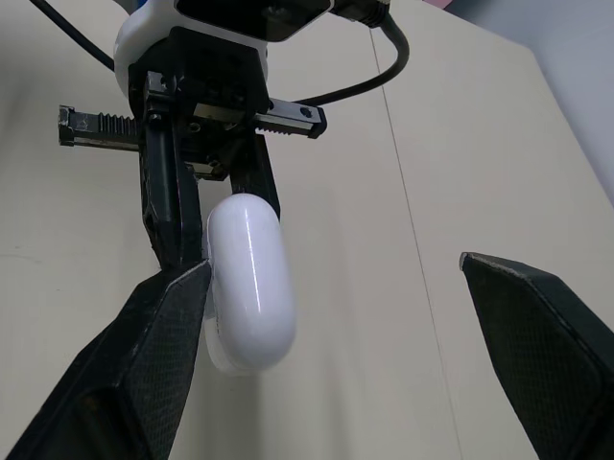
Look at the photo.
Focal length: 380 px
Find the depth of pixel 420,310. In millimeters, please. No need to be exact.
About 317 mm.
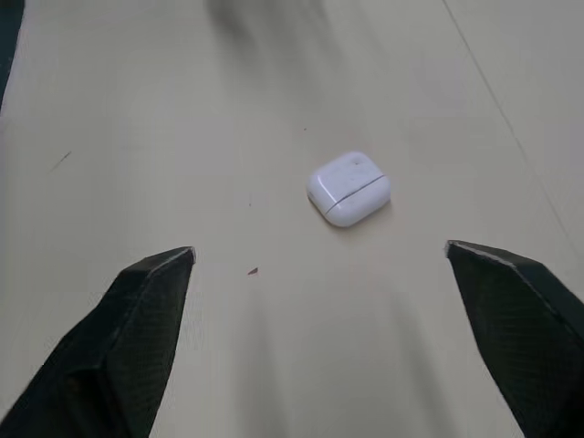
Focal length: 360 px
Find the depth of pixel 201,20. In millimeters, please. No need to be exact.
About 305 mm.
